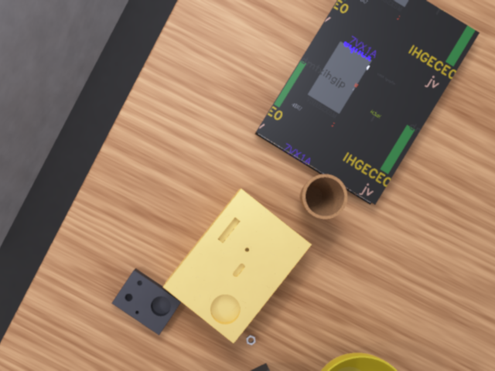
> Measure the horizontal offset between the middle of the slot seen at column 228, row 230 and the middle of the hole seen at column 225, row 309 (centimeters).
Around 8.4 centimeters.
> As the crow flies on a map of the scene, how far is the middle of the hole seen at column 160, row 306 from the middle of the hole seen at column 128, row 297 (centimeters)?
Around 3.7 centimeters.
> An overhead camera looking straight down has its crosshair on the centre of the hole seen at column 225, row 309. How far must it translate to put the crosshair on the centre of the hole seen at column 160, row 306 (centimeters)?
Around 7.2 centimeters.
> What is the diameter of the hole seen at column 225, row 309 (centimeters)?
Around 3.2 centimeters.
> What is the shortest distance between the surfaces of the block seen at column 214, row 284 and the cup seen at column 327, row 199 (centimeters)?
Around 2.5 centimeters.
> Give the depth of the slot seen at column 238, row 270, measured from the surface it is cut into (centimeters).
Around 0.5 centimeters.
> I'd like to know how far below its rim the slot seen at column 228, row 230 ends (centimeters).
Around 0.7 centimeters.
